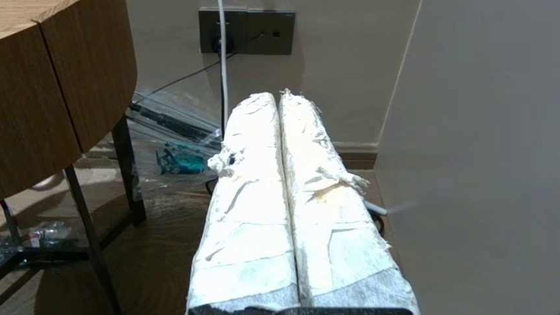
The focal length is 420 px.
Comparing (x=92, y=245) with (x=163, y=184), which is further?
(x=163, y=184)

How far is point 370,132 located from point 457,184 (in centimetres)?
36.3

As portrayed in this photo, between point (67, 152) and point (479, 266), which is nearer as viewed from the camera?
point (67, 152)

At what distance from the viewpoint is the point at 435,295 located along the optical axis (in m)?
0.751

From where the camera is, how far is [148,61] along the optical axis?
32.00 inches

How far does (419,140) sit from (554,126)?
33.8 centimetres

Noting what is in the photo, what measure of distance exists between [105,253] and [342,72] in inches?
24.14

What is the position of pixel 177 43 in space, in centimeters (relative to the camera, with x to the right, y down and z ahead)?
(-20.1, -22.1, 78.7)

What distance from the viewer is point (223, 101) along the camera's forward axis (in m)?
0.751

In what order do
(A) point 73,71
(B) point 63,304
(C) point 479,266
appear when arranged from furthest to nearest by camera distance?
1. (B) point 63,304
2. (C) point 479,266
3. (A) point 73,71

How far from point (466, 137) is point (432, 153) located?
11.4cm

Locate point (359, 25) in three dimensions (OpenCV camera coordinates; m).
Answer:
(0.146, -0.248, 0.793)

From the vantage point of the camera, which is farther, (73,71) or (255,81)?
(255,81)

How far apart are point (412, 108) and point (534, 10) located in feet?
1.137

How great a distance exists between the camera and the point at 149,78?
2.766 ft

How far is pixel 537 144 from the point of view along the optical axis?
1.599 feet

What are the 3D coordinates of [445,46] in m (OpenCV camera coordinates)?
(0.260, -0.177, 0.684)

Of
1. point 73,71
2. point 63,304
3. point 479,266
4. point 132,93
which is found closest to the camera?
point 73,71

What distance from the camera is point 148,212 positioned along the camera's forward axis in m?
0.920

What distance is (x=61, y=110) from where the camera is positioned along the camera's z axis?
0.378m

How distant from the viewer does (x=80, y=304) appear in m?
0.762

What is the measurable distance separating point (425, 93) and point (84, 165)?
796 mm

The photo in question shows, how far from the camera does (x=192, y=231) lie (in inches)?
35.30
